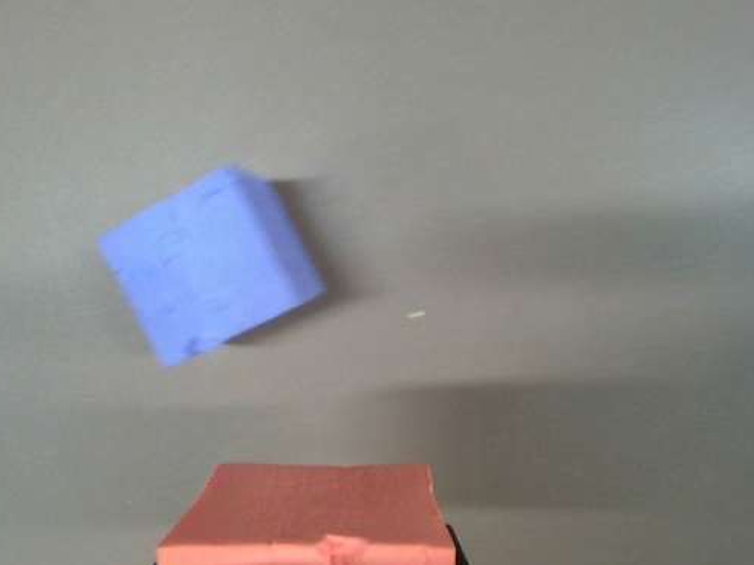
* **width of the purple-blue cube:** 79 mm
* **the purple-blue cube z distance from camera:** 229 mm
